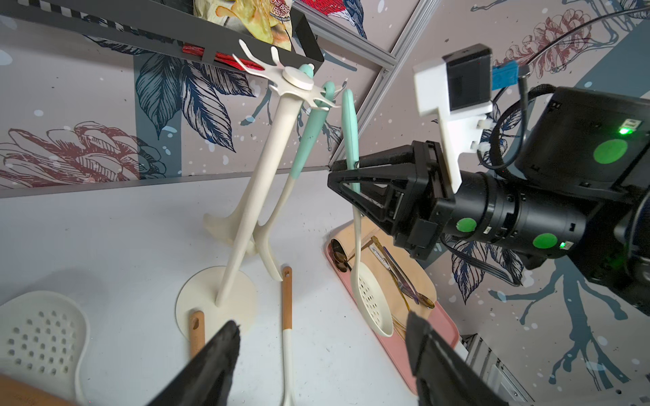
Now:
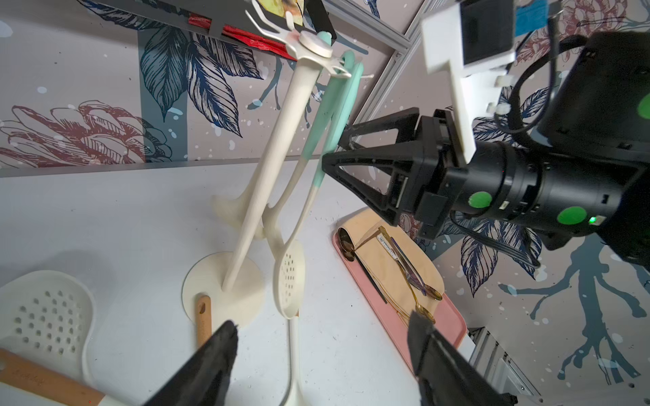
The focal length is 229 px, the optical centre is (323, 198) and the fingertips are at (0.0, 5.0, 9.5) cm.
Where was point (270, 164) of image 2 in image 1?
[259, 184]
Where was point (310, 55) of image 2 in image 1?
[292, 90]
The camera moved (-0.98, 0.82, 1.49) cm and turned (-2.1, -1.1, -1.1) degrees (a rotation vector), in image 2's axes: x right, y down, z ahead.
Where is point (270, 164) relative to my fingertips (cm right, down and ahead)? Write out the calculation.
Match in image 1: (259, 184)
Lens distortion: small
Without the rotation = (259, 184) rotated by (2.1, 1.1, 1.1) degrees = (264, 174)
Disparity in y = 174 - 164 = 10 px
Pixels from centre = 174 - 198 = -24 px
Depth = (focal length * move down - pixels from centre * move ahead) / disparity = (229 * 0.82 - (-24) * 1.49) / 10 = (187.78 - (-35.76)) / 10 = 223.54 / 10 = 22.4 cm
Right of the camera: about -5.2 cm
Down from the camera: about -3.1 cm
From the fingertips = (right, down, depth) - fingertips = (-5.2, -3.1, 22.4) - (0.0, 5.0, 9.5) = (-5.2, -8.1, 12.9) cm
Between the fingers? no
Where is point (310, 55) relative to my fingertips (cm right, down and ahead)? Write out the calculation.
Match in image 1: (292, 90)
Lens distortion: small
Without the rotation = (292, 90) rotated by (2.1, 1.1, 1.1) degrees = (298, 79)
Disparity in y = 79 - 55 = 24 px
Pixels from centre = 79 - 198 = -119 px
Depth = (focal length * move down - pixels from centre * move ahead) / disparity = (229 * 0.82 - (-119) * 1.49) / 24 = (187.78 - (-177.31)) / 24 = 365.09 / 24 = 15.2 cm
Right of the camera: about -0.9 cm
Down from the camera: about -8.9 cm
From the fingertips = (right, down, depth) - fingertips = (-0.9, -8.9, 15.2) - (0.0, 5.0, 9.5) = (-0.9, -13.9, 5.7) cm
Between the fingers? no
